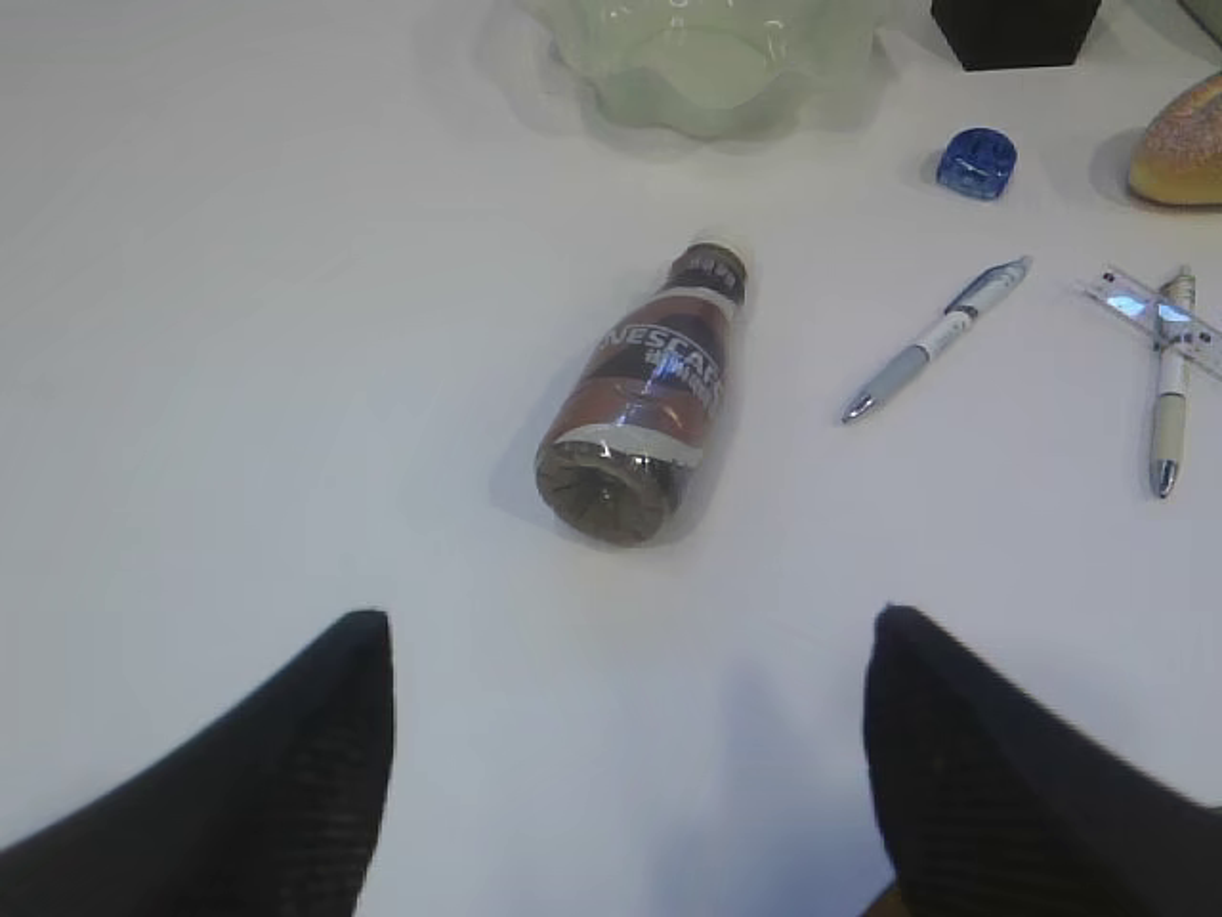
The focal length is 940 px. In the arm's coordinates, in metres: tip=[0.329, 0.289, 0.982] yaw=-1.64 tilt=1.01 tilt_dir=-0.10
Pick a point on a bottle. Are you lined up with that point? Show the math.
Bottle: at (646, 390)
Spot straight below the gripper: below the picture
Gap right in the picture ≈ 0.017 m
Gap up in the picture ≈ 0.174 m
Picture right, in the arm's axes = (cos(yaw), sin(yaw)) = (cos(-1.64), sin(-1.64)) = (-0.069, -0.998)
Picture up, in the arm's axes = (-sin(yaw), cos(yaw)) = (0.998, -0.069)
Move = gap right × picture right + gap up × picture up = 0.017 × (-0.069, -0.998) + 0.174 × (0.998, -0.069) = (0.172, -0.029) m
Goal = tip + move = (0.329, 0.289) + (0.172, -0.029) = (0.501, 0.260) m
Length of the move = √(0.172² + (-0.029)²) = 0.174 m
Lined up (within 0.02 m)? 0.174 ≥ 0.02, so no
